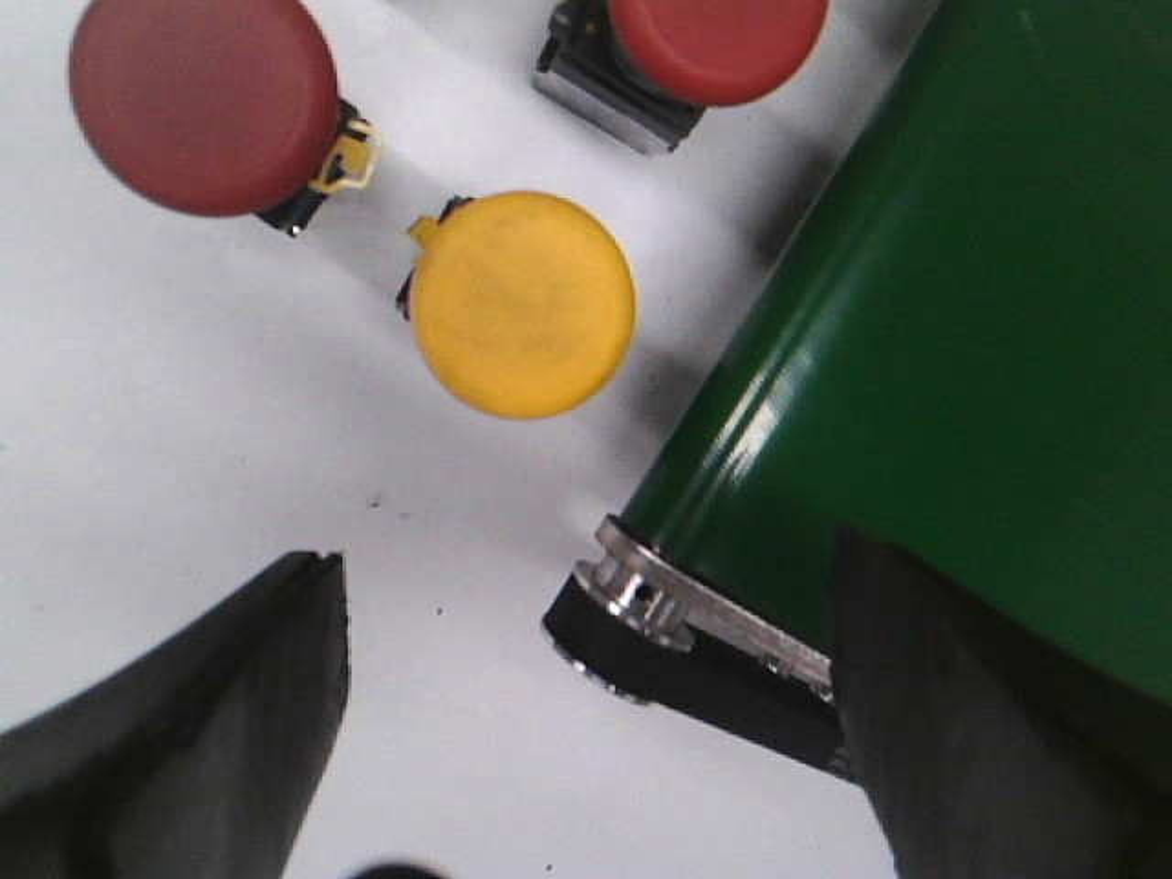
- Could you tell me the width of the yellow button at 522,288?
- 3.8 centimeters
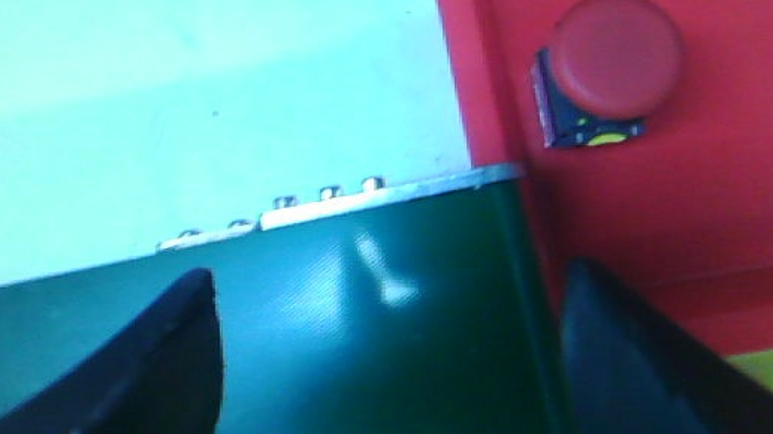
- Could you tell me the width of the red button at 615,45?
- 3.7 centimeters
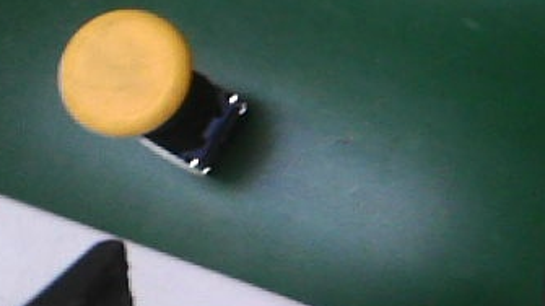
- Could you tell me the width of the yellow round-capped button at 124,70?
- 3.6 centimeters
